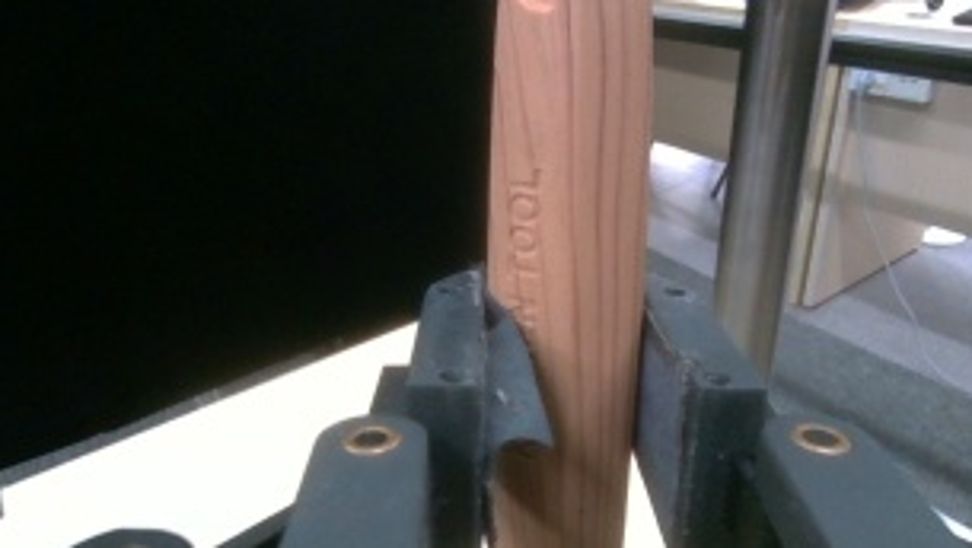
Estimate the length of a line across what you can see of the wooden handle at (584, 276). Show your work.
Actual size ≈ 2.0 cm
Edges: (490, 273), (643, 278)
Size in the image = sqrt((643 - 490)^2 + (278 - 273)^2) = 153 px
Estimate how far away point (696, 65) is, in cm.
183.9
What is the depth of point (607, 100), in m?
0.08
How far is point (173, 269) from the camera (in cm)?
65.2
